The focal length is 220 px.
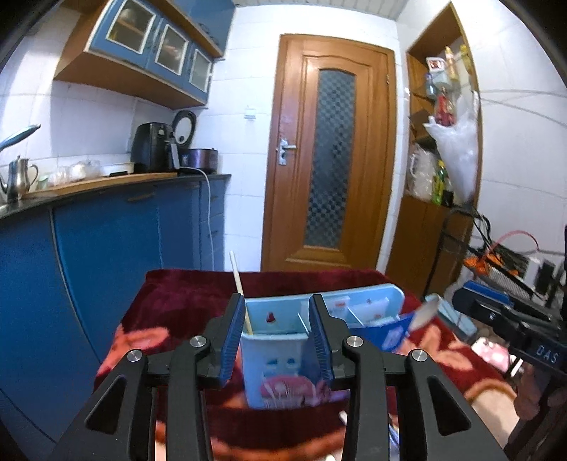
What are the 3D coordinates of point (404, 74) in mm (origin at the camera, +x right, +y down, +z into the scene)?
(906, -1211, 1026)

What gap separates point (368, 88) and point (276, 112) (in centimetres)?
68.1

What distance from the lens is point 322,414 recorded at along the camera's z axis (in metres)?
0.179

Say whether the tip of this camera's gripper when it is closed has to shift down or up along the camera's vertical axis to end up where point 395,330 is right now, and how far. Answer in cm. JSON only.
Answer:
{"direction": "down", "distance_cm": 5.0}

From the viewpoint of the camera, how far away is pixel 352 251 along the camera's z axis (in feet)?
4.958

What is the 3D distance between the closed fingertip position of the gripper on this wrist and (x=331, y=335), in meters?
0.053

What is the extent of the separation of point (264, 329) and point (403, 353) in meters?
0.237

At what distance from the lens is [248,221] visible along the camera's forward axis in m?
1.559

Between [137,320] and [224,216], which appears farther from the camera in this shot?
[224,216]

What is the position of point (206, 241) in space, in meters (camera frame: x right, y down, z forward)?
(-0.444, -0.009, 1.289)

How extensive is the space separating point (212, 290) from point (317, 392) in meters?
0.285

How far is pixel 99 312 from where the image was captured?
0.482m

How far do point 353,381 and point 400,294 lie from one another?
0.210m

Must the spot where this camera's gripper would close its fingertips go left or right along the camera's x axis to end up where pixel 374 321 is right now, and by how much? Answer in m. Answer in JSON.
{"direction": "right", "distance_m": 0.125}

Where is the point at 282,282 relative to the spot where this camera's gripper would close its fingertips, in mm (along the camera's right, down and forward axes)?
(8, 51, 334)

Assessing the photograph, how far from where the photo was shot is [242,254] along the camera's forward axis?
5.376 feet

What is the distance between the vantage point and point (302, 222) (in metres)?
1.490

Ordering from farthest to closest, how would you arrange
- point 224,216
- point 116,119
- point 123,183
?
point 224,216 → point 116,119 → point 123,183

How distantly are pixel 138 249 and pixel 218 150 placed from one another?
1017 mm

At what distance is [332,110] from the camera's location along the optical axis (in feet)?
4.056

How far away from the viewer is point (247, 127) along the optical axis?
53.21 inches

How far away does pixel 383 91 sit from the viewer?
113.2cm

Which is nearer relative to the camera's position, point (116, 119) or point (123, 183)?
point (123, 183)

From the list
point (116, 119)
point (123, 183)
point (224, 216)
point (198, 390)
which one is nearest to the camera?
point (198, 390)

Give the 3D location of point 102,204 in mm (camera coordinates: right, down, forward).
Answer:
(-512, -110, 475)

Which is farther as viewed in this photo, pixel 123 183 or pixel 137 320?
pixel 123 183

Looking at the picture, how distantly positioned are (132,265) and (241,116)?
120.5 centimetres
